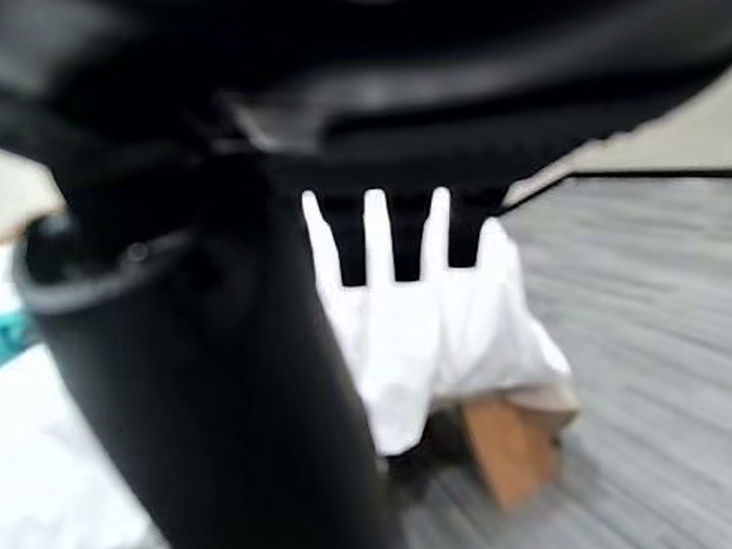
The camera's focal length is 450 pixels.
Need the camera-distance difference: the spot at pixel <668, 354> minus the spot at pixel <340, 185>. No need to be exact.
About 90 cm.
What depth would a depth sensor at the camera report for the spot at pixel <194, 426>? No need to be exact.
Depth: 7 cm.
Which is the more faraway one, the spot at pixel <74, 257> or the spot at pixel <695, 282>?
It's the spot at pixel <695, 282>.
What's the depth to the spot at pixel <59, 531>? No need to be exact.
Close to 57 cm.
